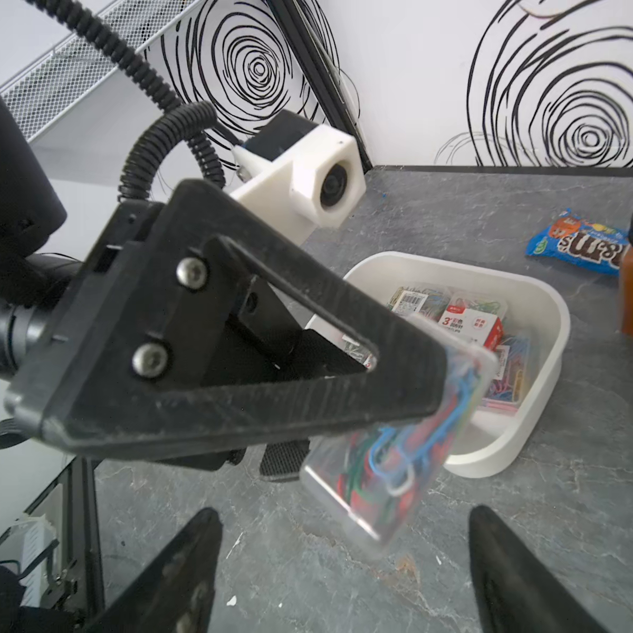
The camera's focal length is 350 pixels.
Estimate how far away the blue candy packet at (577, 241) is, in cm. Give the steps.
Real size ≈ 4.6 cm
Edges: (572, 264), (583, 219)
Size in pixels = √((583 - 572)² + (264 - 219)²) = 46 px
Distance = focal length · real size / size in pixels = 350 · 4.6 / 46 = 35.0 cm
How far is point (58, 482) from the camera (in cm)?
59.6
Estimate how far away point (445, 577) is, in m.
0.257
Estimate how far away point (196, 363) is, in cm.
9.1
